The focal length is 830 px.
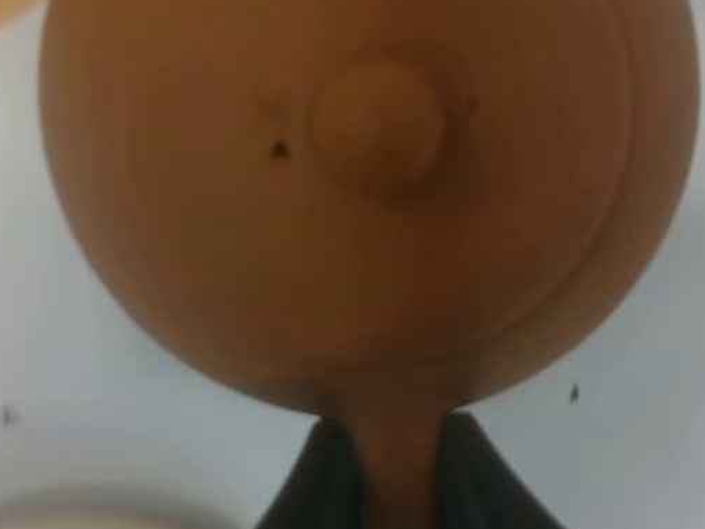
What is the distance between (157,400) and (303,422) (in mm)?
36

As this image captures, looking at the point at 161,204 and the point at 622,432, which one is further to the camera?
the point at 622,432

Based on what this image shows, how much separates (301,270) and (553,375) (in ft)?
0.359

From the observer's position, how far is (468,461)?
0.099m

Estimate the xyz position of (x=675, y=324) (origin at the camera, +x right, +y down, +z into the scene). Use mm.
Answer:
(85, 16, 223)

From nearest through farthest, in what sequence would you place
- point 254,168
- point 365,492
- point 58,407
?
point 365,492 → point 254,168 → point 58,407

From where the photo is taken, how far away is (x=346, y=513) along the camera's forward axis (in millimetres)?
93

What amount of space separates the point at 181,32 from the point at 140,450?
0.374 ft

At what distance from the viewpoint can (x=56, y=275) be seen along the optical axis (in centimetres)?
19.3

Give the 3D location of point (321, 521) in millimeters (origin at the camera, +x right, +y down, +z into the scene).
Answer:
(-3, 27, 89)

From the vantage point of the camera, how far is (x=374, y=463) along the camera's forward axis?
10.6 cm

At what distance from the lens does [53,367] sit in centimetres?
19.7

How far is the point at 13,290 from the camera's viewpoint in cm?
19.2

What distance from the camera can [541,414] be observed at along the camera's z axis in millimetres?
222

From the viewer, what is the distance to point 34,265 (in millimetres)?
192

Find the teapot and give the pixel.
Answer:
(371, 140)

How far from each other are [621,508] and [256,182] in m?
0.155

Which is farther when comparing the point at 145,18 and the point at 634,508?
the point at 634,508
